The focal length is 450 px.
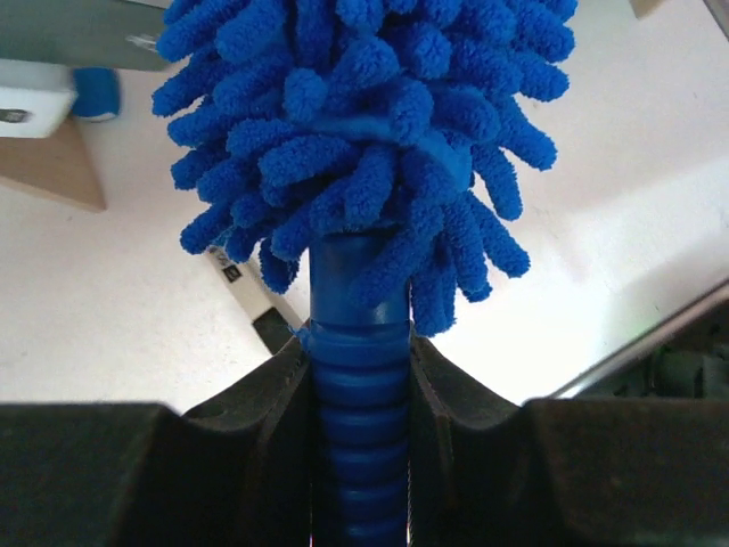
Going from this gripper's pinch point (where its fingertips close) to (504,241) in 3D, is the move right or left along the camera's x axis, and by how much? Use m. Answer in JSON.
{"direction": "right", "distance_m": 0.034}

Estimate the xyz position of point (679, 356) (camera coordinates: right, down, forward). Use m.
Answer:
(0.293, 0.077, 0.412)

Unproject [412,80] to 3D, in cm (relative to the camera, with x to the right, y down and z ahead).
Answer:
(1.0, -3.8, 8.9)

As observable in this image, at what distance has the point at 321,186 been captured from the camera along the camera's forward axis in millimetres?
99

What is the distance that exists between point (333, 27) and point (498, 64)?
0.034 meters

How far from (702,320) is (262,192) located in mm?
497

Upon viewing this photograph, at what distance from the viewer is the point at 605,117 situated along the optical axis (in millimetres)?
447

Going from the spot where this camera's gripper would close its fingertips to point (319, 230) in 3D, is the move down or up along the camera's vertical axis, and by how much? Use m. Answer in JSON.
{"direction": "up", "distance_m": 0.027}

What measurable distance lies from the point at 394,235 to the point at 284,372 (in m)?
0.038

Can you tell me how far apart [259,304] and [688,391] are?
0.386m

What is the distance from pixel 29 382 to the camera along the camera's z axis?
42.2cm

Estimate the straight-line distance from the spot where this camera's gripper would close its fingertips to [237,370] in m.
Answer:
0.314

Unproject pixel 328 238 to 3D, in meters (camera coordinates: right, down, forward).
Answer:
(-0.008, -0.008, 0.104)

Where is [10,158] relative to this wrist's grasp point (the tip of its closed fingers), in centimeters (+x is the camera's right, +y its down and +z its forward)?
(-25.3, -10.0, 16.9)

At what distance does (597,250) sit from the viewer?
0.444 metres

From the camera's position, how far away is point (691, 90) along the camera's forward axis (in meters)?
0.449

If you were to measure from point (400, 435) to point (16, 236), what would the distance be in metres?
0.473

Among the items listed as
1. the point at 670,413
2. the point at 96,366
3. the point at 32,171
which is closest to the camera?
the point at 670,413

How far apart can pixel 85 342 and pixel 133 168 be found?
17.4cm

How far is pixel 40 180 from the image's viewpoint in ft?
1.125

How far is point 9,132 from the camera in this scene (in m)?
0.171

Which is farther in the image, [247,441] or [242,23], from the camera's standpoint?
[242,23]

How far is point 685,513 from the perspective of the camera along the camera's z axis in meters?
0.030

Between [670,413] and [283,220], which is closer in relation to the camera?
[670,413]

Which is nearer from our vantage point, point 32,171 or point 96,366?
point 32,171

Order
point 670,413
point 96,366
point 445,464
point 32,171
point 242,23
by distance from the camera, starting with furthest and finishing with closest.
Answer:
point 96,366 > point 32,171 > point 242,23 > point 445,464 > point 670,413

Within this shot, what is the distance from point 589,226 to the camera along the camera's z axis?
0.444m
